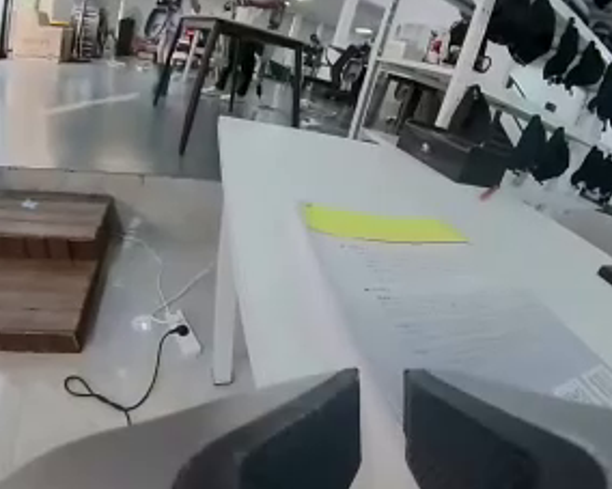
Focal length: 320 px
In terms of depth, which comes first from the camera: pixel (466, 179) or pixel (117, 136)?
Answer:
pixel (466, 179)
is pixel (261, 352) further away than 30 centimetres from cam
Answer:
no
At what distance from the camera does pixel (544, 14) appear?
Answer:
approx. 71.8 centimetres
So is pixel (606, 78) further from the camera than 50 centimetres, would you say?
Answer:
yes
